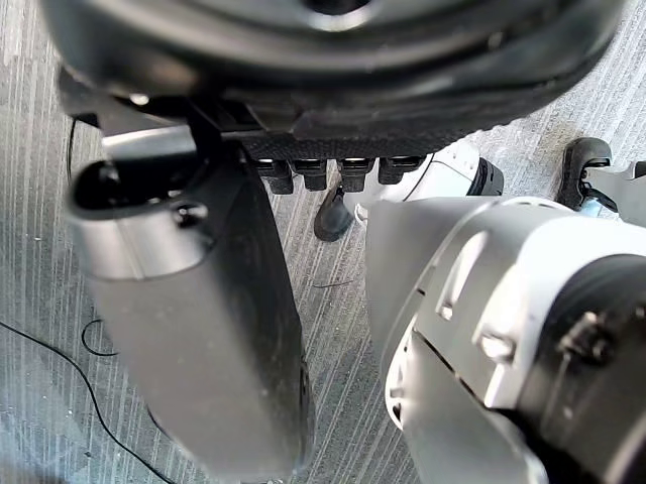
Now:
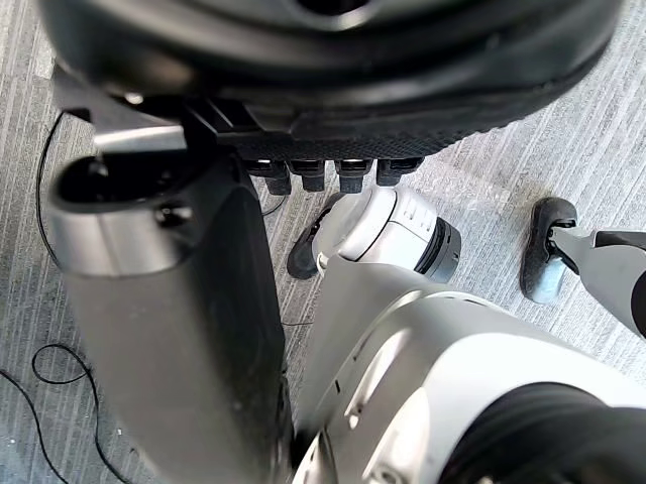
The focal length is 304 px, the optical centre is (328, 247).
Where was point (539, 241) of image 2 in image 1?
[572, 184]
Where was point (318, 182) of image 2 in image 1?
on the gripper
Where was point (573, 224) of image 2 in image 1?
[608, 163]
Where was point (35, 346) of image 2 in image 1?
[83, 322]
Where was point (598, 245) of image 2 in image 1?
[637, 176]
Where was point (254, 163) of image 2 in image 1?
on the gripper
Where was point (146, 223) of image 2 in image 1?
moved
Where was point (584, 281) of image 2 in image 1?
[624, 216]
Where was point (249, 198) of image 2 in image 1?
on the gripper
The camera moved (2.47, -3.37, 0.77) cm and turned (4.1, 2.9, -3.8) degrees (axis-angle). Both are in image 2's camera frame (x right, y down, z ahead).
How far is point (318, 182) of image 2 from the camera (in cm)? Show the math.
In image 1: it moves with the camera, so can't triangulate
Estimated depth ≈ 13.6 cm
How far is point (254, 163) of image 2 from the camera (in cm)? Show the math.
In image 1: it moves with the camera, so can't triangulate
Estimated depth ≈ 9.9 cm
